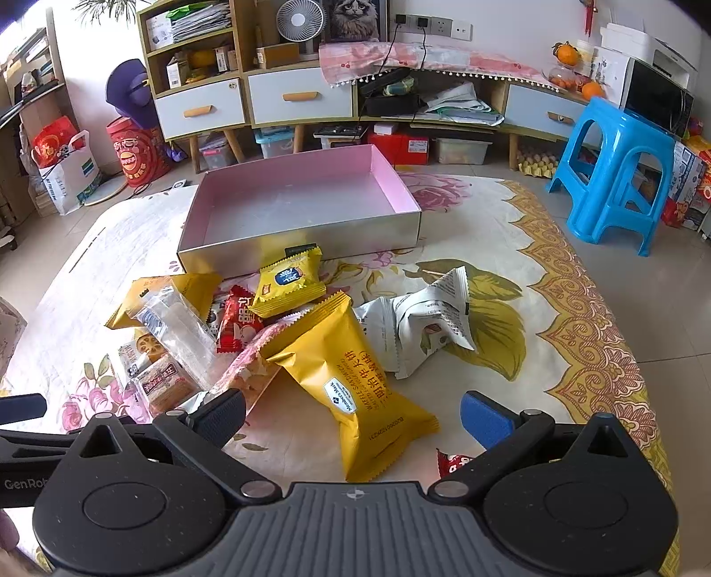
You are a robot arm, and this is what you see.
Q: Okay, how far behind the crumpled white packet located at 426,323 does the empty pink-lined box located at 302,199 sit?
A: 6.7 inches.
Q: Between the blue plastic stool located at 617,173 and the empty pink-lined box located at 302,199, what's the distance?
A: 37.1 inches.
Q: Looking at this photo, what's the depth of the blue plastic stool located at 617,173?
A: 27.3 inches.
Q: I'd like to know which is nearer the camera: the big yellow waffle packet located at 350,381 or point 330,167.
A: The big yellow waffle packet located at 350,381.
